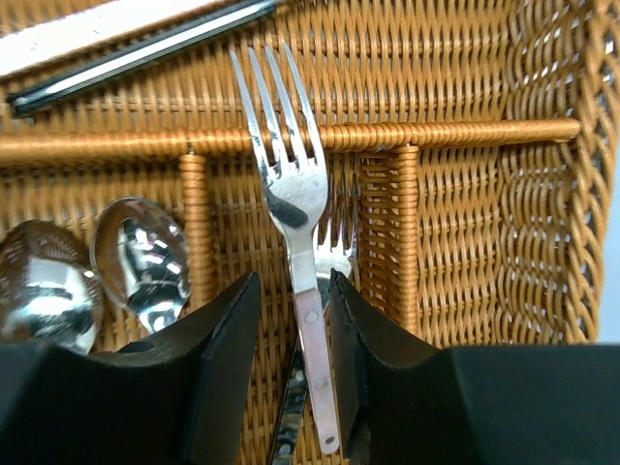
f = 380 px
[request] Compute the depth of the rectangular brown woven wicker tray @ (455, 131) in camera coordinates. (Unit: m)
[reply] 0.152 m.
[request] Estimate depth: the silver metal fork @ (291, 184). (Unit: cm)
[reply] 13.2 cm.
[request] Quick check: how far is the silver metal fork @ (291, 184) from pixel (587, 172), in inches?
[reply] 5.7 in.
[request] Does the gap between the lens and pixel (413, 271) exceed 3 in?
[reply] Yes.
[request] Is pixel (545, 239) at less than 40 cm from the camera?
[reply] Yes.
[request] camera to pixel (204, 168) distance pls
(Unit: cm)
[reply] 13.4 cm.
